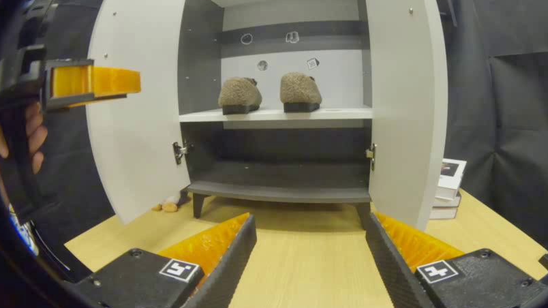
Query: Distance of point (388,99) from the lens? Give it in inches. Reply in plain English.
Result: The camera is 11.1 inches from point (388,99).
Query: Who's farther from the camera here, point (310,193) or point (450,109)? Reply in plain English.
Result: I think point (450,109).
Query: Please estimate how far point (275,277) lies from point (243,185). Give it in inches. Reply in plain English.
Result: 10.2 inches or so.
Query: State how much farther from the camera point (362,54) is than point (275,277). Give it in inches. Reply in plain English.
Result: 7.9 inches more distance.
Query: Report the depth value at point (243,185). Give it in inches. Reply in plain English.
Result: Around 20.8 inches.
